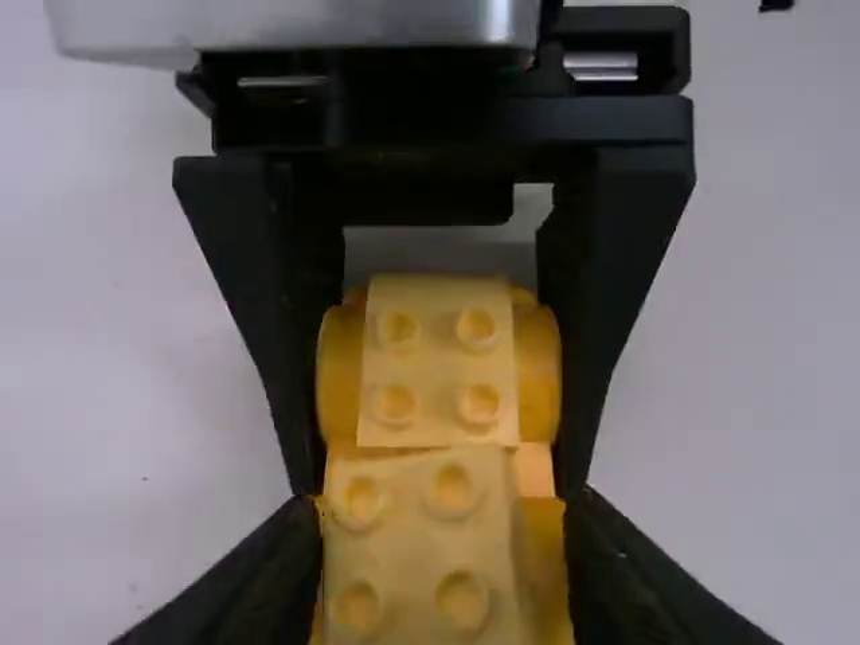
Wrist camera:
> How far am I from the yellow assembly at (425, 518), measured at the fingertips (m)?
0.009 meters.
